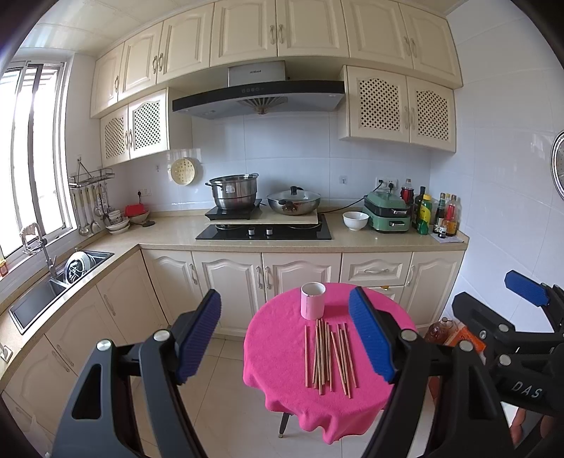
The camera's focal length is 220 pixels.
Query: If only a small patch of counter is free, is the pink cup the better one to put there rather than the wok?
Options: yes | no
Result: yes
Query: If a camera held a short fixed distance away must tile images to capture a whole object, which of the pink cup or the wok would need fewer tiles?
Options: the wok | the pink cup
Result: the pink cup
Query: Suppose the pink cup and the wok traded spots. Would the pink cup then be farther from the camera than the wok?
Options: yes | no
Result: yes
